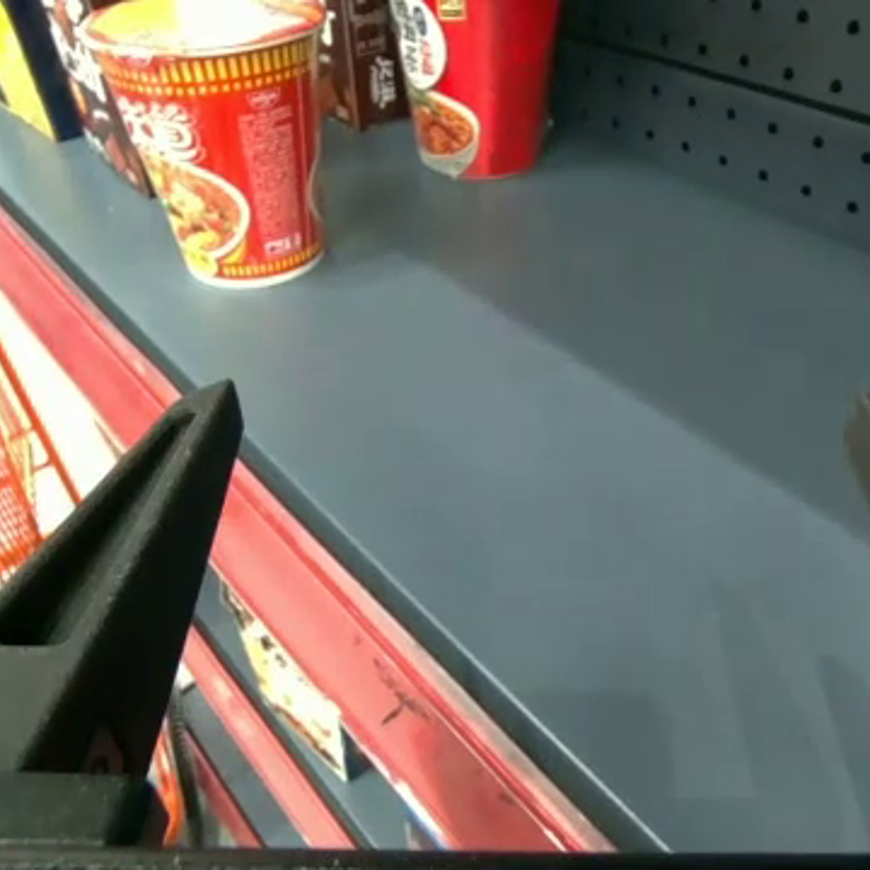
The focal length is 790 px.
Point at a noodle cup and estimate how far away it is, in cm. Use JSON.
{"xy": [477, 44], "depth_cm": 41.8}
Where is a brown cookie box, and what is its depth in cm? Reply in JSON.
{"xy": [358, 76], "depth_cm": 50.7}
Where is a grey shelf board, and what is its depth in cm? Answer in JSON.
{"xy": [557, 373], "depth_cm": 34.5}
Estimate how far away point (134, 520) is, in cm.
9.4
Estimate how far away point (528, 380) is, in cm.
34.1
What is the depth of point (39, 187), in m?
0.484
